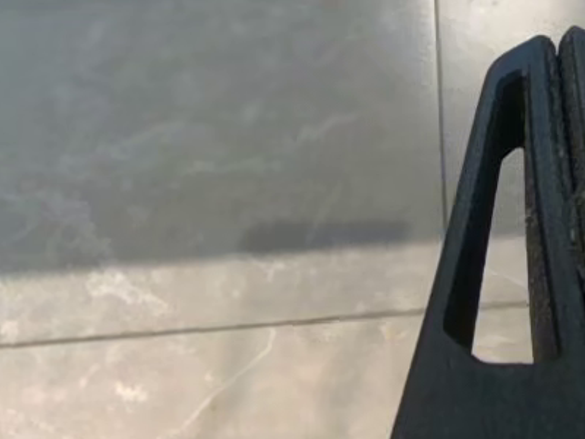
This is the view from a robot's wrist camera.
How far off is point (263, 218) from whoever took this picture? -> 94.6 cm
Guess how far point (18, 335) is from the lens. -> 94.1 cm
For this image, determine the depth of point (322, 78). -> 103.1 cm
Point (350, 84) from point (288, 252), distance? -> 21.1 cm
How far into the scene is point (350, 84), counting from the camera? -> 101.5 cm
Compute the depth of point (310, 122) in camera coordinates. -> 99.9 cm
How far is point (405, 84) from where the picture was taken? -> 99.6 cm
